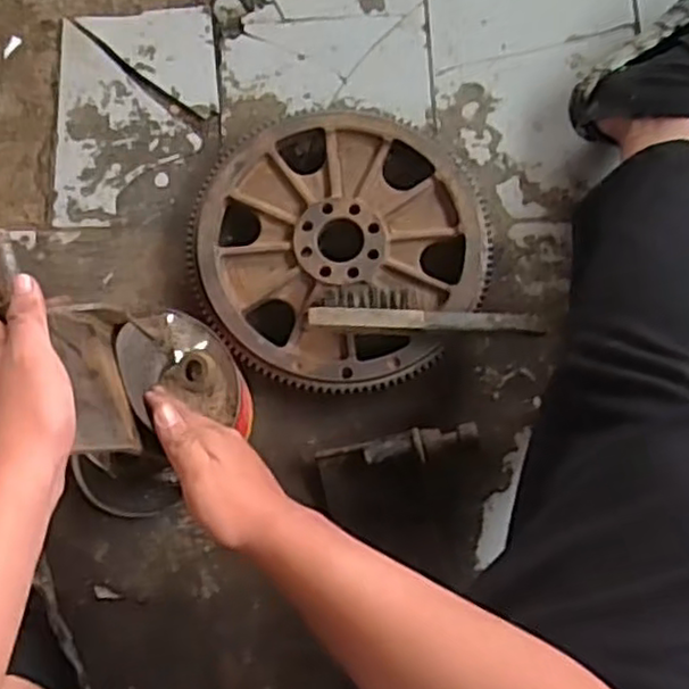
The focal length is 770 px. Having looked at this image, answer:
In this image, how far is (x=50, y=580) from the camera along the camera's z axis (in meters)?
0.760

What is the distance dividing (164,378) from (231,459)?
0.478ft

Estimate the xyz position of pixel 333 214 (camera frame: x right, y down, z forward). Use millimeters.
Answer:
(-12, -137, 806)

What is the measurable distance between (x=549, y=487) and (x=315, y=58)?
1.785 feet

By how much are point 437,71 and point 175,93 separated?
0.299 metres

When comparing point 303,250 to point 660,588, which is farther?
point 303,250

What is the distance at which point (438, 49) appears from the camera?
876 millimetres

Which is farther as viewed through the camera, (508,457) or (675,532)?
(508,457)

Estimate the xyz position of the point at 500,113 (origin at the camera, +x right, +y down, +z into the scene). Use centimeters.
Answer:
(17.5, -26.0, 86.9)

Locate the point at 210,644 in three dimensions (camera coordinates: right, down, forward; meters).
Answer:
(-0.133, 0.295, 0.767)

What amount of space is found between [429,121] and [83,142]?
390mm

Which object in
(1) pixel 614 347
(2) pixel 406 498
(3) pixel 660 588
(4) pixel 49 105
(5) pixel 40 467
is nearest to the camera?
(5) pixel 40 467

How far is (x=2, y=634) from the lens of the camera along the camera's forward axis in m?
0.399

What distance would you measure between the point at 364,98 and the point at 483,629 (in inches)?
23.86

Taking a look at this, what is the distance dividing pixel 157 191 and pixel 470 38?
395 mm

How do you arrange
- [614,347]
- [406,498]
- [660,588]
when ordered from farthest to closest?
[406,498]
[614,347]
[660,588]

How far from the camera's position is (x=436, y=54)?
875mm

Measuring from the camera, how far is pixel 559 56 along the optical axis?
2.864 ft

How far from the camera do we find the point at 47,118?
0.854m

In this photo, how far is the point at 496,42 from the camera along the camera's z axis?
2.879 ft

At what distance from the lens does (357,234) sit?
804 millimetres

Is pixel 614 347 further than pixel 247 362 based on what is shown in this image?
No

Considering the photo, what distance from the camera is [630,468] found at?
0.530 metres
